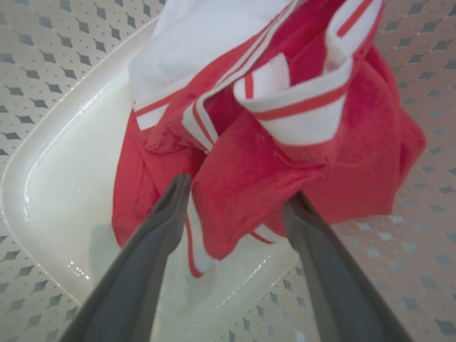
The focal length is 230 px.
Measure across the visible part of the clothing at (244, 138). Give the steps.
True size ≈ 16.4 cm
Opposite edges: (116, 181), (397, 88)
Size in pixels = √((397 - 116)² + (181 - 88)²) = 296 px
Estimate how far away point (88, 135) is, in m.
0.160
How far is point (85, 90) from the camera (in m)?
0.150
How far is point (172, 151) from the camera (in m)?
0.141
